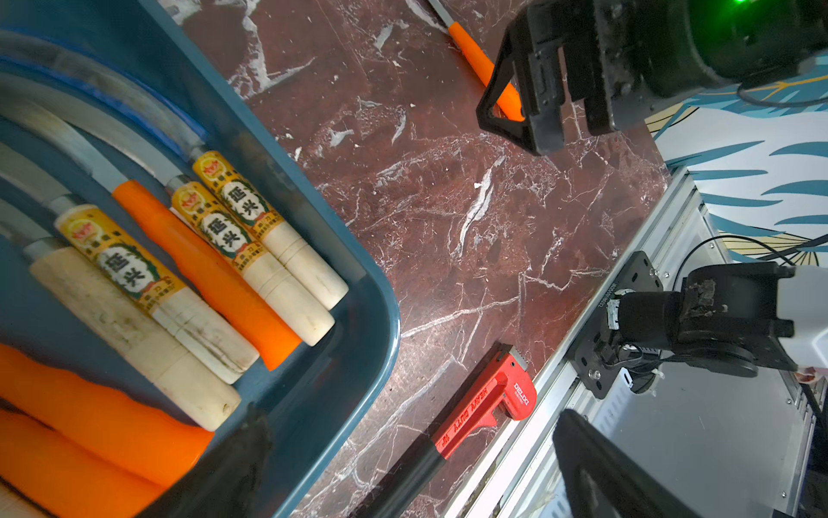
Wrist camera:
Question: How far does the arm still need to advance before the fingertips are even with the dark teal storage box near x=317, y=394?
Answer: 79 millimeters

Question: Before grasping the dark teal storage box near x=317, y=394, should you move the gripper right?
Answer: nope

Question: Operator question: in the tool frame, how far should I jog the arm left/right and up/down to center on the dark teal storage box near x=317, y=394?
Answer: 67 millimeters to the left, then 84 millimeters down

